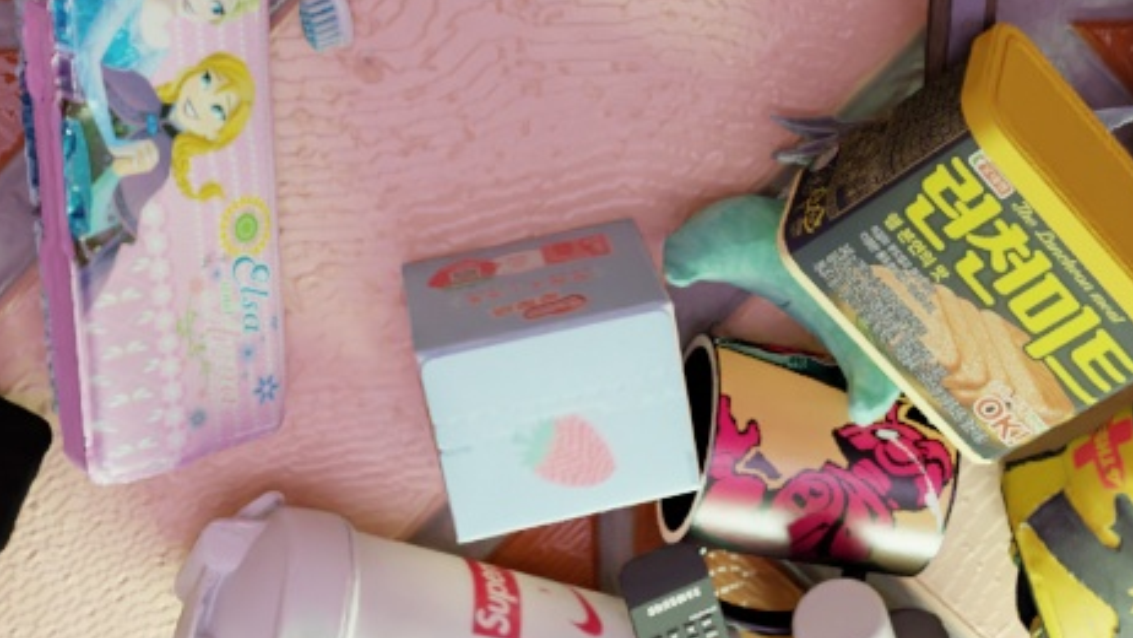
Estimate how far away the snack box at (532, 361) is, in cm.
83.5
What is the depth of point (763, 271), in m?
0.838
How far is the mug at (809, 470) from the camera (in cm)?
88.2
